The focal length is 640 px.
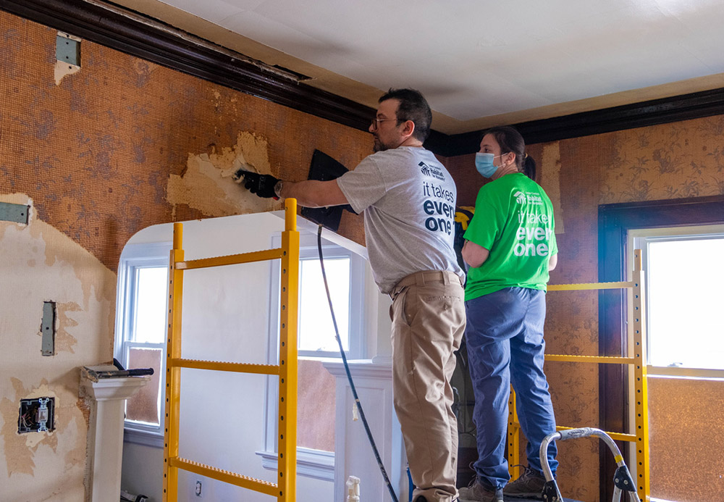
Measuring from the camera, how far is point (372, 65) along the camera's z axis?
2932 millimetres

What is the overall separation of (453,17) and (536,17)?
1.03ft

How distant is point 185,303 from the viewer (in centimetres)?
512

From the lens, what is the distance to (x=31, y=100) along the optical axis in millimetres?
2146

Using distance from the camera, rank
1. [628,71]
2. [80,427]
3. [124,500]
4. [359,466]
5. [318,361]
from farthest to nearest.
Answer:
[124,500] → [318,361] → [359,466] → [628,71] → [80,427]

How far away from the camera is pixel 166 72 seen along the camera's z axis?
8.37 ft

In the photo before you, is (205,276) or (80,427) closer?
(80,427)

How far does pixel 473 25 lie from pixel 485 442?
1691mm

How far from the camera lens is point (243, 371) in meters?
2.11

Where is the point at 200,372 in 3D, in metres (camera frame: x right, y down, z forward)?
(-1.28, 0.97, 5.04)

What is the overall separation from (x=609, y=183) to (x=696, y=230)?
51 cm

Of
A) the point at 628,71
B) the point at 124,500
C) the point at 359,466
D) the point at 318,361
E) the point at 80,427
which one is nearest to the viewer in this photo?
the point at 80,427

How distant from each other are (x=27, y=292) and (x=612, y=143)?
118 inches

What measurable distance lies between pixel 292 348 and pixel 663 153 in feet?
7.97

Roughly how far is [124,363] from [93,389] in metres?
3.65

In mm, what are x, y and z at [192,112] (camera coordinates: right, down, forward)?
(-700, -573, 2631)

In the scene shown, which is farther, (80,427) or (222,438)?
(222,438)

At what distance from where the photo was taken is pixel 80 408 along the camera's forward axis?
2225mm

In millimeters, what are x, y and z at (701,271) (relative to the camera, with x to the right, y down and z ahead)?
(1797, 107, 3357)

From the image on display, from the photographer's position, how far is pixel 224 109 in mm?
2750

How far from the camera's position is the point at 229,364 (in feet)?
7.09

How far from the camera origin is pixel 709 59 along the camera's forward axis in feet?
9.27

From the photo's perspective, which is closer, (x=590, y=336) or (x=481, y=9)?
(x=481, y=9)
